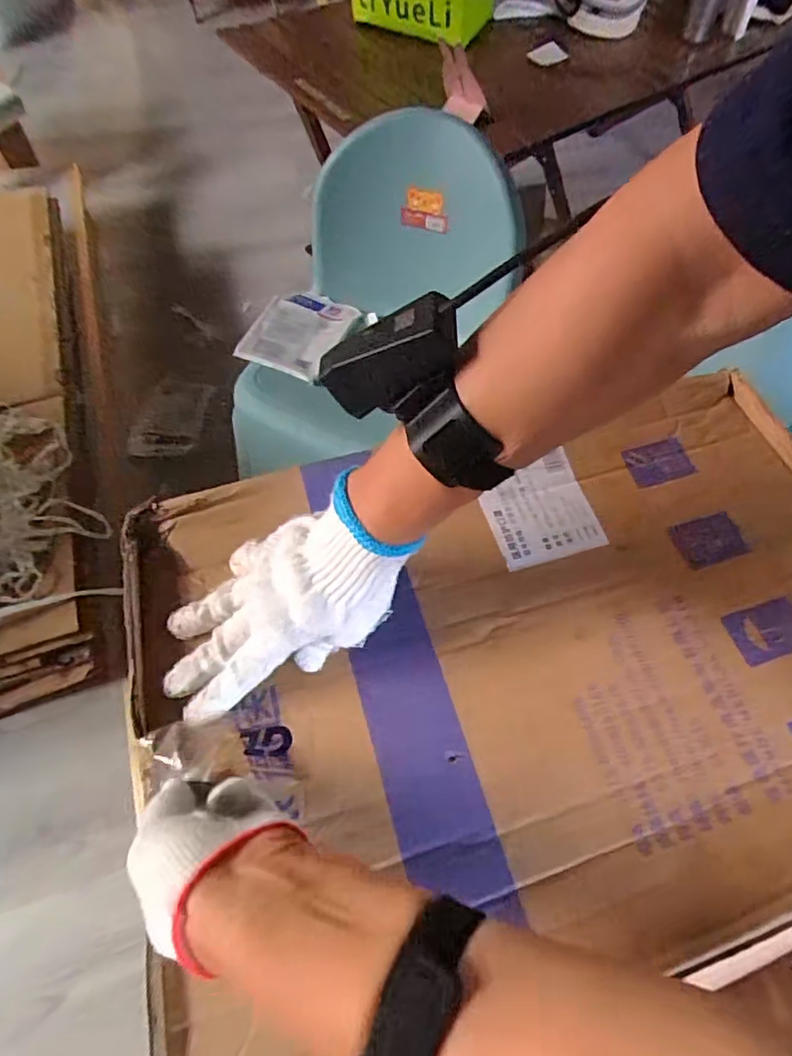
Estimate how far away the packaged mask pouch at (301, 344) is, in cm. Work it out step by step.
Edges: (234, 356), (366, 316)
Real size: about 20.5 cm
Apparent size = sqrt((366 - 234)^2 + (356 - 316)^2) = 138 px
Focal length: about 580 px
Depth = focal length * real size / apparent size = 580 * 20.5 / 138 = 86.2 cm
